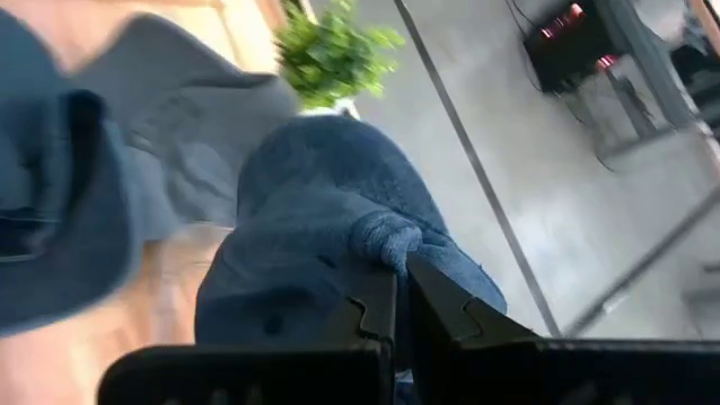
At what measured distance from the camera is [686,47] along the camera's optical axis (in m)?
3.282

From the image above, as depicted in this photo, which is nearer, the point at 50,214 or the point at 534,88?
the point at 50,214

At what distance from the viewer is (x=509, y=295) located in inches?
69.05

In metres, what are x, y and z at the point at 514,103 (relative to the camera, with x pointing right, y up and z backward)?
(0.984, 0.633, -2.304)

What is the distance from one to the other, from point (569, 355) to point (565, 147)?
2795 mm

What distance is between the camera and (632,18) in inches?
88.07

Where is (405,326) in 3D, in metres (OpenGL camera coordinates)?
(0.011, -0.030, -0.088)

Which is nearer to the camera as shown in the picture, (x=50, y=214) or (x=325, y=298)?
(x=325, y=298)

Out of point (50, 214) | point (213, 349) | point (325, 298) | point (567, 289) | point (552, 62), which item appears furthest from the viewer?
point (552, 62)

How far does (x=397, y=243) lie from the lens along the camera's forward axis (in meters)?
0.094

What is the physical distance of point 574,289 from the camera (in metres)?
2.011

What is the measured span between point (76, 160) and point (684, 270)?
11.947 ft

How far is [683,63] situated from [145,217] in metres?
4.545

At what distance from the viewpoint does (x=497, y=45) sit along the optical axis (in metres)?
2.430

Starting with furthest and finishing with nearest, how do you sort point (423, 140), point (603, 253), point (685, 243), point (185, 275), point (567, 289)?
point (685, 243)
point (603, 253)
point (567, 289)
point (423, 140)
point (185, 275)

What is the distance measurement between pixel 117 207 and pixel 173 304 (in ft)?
0.341

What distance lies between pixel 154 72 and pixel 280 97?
131 millimetres

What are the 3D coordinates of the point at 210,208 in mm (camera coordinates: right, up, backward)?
(-149, -6, -368)

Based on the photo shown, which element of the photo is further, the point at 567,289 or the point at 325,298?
the point at 567,289

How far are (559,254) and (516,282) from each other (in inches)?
16.98

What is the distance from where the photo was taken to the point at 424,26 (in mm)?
2115

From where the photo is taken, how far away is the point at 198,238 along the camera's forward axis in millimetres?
350

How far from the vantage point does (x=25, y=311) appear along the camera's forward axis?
0.283m
